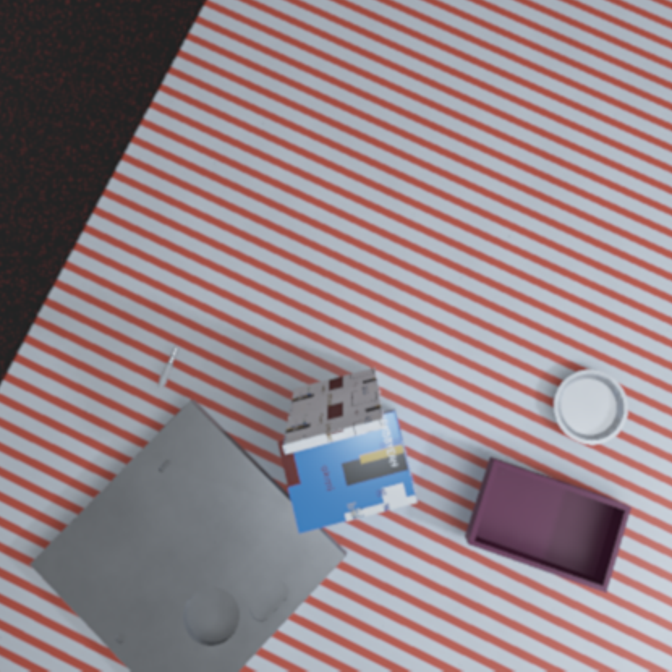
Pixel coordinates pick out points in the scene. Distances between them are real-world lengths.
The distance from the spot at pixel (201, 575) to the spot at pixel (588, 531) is 37 cm.
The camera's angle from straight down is 6°.
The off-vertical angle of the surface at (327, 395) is 18°.
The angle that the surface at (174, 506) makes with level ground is 0°.
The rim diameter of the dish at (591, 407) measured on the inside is 6 cm.
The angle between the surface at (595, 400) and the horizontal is 0°.
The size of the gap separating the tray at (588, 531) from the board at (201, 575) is 11 cm.
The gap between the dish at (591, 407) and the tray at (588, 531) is 4 cm.
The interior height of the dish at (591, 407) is 1 cm.
